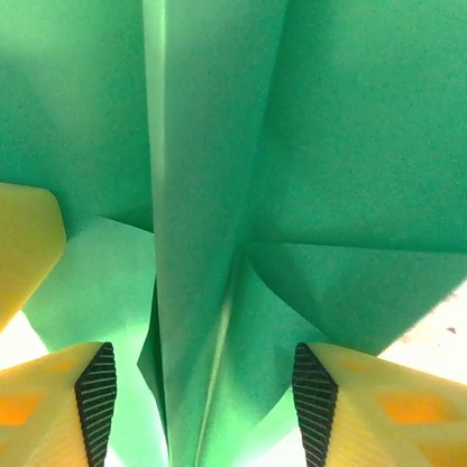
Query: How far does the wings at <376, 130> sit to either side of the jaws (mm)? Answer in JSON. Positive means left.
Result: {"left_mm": -36}
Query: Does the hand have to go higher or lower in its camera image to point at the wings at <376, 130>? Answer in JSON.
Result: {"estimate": "up"}
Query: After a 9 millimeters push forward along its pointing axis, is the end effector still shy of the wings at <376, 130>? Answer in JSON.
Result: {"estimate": true}
